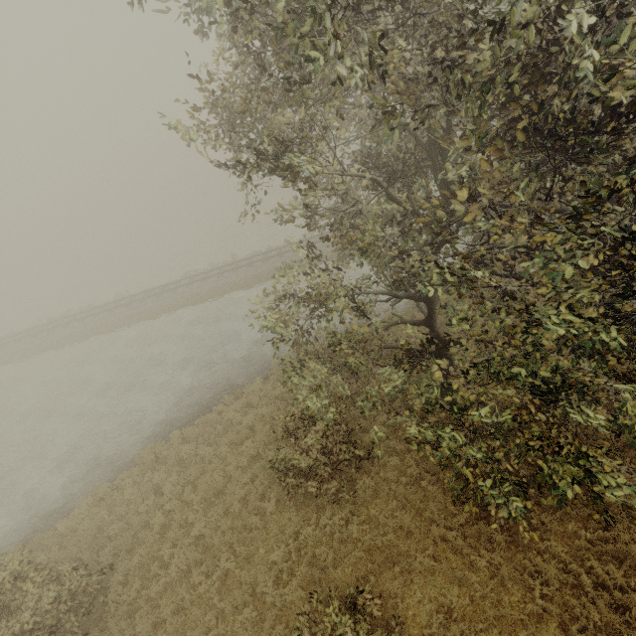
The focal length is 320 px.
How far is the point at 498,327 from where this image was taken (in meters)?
6.06

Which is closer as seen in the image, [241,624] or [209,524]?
[241,624]

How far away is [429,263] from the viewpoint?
8.79 m

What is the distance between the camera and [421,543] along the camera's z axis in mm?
8766

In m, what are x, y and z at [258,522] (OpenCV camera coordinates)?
(-1.91, 6.59, 10.26)

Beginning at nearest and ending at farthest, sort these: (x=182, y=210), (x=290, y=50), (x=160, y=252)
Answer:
1. (x=290, y=50)
2. (x=160, y=252)
3. (x=182, y=210)

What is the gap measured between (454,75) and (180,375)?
19.0 metres

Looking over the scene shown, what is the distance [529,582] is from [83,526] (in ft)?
48.5

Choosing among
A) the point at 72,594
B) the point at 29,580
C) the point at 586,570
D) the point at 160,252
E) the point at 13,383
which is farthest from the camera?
the point at 160,252

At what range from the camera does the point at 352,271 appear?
2419 centimetres

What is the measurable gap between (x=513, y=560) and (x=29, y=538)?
16.9 meters

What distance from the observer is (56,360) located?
25.2 metres

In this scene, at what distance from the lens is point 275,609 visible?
8.32m

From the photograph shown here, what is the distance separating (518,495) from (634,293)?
5667 mm

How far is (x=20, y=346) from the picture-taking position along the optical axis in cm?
2734

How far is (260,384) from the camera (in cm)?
1591

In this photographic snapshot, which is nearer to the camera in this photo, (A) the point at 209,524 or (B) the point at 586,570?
(B) the point at 586,570

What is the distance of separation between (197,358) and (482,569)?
56.0 ft

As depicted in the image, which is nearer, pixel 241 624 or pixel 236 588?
pixel 241 624

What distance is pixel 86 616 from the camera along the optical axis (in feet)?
30.4
